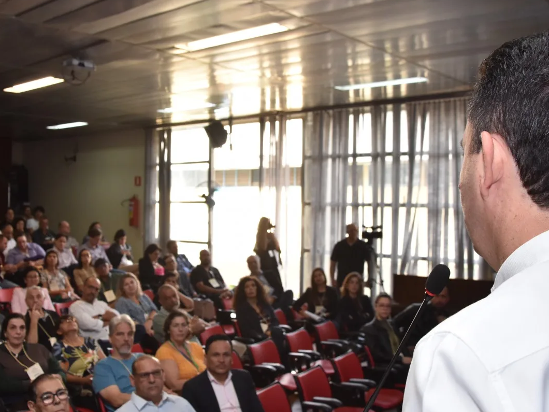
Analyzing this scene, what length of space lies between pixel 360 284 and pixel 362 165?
2579 millimetres

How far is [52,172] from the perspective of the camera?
48.6ft

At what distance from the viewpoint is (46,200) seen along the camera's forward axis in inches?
591

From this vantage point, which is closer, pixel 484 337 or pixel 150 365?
pixel 484 337

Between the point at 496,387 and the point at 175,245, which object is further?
the point at 175,245

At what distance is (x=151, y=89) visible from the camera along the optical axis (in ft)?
27.3

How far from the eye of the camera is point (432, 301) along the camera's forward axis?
6932 millimetres

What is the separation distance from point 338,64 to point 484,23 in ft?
6.13

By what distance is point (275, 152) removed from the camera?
34.5 feet

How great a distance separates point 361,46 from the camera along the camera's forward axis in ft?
19.1

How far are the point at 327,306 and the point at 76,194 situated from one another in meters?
8.39

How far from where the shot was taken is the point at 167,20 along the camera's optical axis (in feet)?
16.5

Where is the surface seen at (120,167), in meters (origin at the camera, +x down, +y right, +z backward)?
(-0.85, -3.41, -13.23)

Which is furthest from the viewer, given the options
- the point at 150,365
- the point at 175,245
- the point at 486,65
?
the point at 175,245

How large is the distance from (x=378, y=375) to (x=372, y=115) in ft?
15.9

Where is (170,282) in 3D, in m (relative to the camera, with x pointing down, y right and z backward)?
(0.97, -1.32, -7.63)

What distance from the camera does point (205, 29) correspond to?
525 centimetres

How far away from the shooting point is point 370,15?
4841 mm

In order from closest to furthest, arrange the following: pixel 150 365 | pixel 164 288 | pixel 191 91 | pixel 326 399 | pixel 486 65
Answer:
pixel 486 65 < pixel 150 365 < pixel 326 399 < pixel 164 288 < pixel 191 91

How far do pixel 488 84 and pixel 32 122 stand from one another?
12211 mm

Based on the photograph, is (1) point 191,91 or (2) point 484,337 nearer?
(2) point 484,337

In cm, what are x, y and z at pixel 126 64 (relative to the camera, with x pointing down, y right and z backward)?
(-159, -165, -668)

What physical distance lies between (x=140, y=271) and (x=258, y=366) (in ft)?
14.7
